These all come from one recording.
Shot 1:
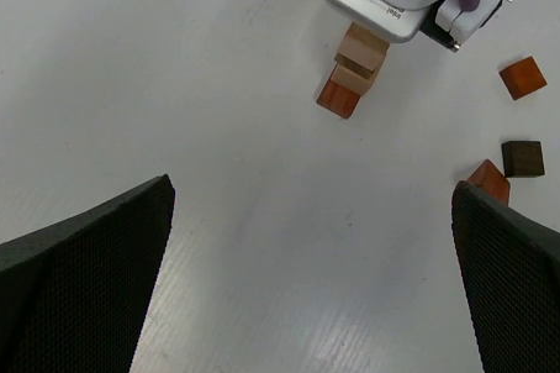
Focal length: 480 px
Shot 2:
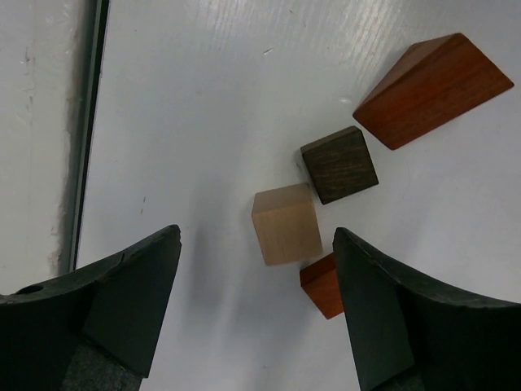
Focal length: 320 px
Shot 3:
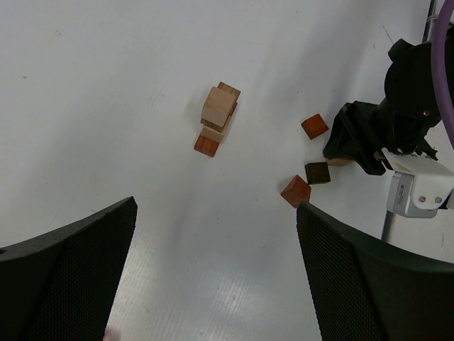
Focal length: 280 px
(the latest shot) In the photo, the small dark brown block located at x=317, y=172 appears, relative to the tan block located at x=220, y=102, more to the right.
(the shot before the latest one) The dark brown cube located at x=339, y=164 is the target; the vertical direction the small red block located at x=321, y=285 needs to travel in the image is up.
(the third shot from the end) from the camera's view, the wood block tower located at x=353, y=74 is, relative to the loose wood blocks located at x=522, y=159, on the left.
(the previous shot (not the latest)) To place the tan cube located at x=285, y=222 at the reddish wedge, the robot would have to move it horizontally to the right in the image.
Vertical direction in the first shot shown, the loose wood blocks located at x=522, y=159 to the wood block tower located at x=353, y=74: up.
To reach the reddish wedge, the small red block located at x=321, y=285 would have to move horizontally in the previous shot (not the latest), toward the right.
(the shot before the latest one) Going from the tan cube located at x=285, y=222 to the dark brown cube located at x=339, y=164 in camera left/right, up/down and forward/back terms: 2.7 cm right, 2.8 cm up and 0.5 cm forward.
